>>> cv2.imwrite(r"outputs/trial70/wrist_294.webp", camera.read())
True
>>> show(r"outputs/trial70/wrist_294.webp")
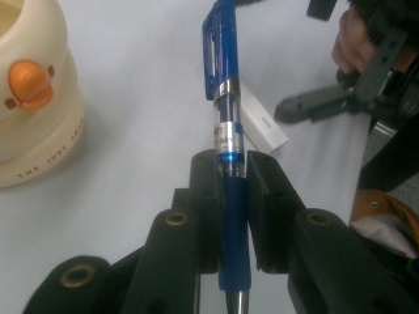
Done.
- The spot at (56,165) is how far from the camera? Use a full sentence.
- From where the picture was taken, the spot at (56,165) is about 19.1 cm away.
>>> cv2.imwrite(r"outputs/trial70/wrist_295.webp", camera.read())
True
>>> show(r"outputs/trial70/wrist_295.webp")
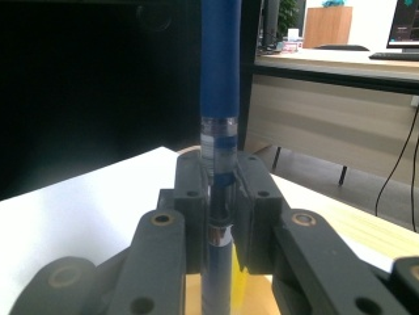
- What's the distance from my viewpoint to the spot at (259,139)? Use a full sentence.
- Relative to the camera, the spot at (259,139) sits at a depth of 171.2 cm.
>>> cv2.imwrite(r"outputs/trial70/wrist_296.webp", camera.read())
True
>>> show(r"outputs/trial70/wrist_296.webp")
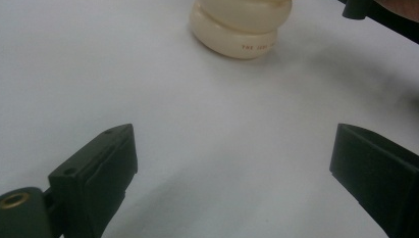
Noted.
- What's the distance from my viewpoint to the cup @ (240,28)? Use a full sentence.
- The image puts the cup @ (240,28) at a depth of 21.0 cm.
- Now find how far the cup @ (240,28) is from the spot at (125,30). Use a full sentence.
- As the crow flies, the spot at (125,30) to the cup @ (240,28) is 11.6 cm.
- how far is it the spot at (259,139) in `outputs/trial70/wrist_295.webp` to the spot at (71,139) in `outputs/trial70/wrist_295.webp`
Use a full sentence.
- A string stretched from the spot at (259,139) in `outputs/trial70/wrist_295.webp` to the spot at (71,139) in `outputs/trial70/wrist_295.webp` would measure 103.2 cm.
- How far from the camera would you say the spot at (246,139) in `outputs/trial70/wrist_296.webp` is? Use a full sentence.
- The distance between the lens and the spot at (246,139) in `outputs/trial70/wrist_296.webp` is 17.4 cm.
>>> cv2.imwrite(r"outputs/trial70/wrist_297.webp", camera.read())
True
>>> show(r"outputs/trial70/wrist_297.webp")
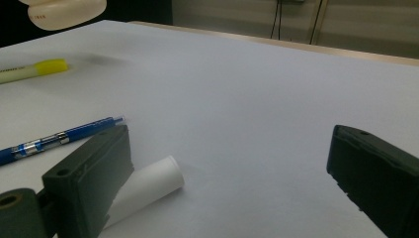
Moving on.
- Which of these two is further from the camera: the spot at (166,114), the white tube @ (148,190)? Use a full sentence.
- Between the spot at (166,114) and the white tube @ (148,190), the more distant from the lens is the spot at (166,114).
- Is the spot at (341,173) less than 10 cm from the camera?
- yes
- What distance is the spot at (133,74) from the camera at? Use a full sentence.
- From the lens, the spot at (133,74) is about 32.2 cm away.
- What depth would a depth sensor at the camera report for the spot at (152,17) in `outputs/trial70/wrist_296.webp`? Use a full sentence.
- The camera is separated from the spot at (152,17) in `outputs/trial70/wrist_296.webp` by 25.5 cm.
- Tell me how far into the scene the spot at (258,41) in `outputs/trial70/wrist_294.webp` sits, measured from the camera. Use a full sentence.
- Relative to the camera, the spot at (258,41) in `outputs/trial70/wrist_294.webp` sits at a depth of 29.9 cm.
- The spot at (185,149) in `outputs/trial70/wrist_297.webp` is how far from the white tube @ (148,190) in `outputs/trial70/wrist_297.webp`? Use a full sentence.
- The distance from the white tube @ (148,190) in `outputs/trial70/wrist_297.webp` to the spot at (185,149) in `outputs/trial70/wrist_297.webp` is 5.9 cm.
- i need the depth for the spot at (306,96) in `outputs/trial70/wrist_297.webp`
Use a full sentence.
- The spot at (306,96) in `outputs/trial70/wrist_297.webp` is at a depth of 25.9 cm.
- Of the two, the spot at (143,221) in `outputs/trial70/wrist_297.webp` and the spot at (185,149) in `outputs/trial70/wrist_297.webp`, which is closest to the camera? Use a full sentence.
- Of the spot at (143,221) in `outputs/trial70/wrist_297.webp` and the spot at (185,149) in `outputs/trial70/wrist_297.webp`, the one in front from the camera's view is the spot at (143,221) in `outputs/trial70/wrist_297.webp`.
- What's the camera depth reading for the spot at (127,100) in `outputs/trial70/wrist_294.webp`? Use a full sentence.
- Seen from the camera, the spot at (127,100) in `outputs/trial70/wrist_294.webp` lies at a depth of 22.8 cm.
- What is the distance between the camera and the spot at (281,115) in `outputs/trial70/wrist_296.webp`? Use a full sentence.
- The spot at (281,115) in `outputs/trial70/wrist_296.webp` sits 20.2 cm from the camera.
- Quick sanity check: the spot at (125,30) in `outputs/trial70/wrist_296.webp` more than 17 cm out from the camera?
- yes
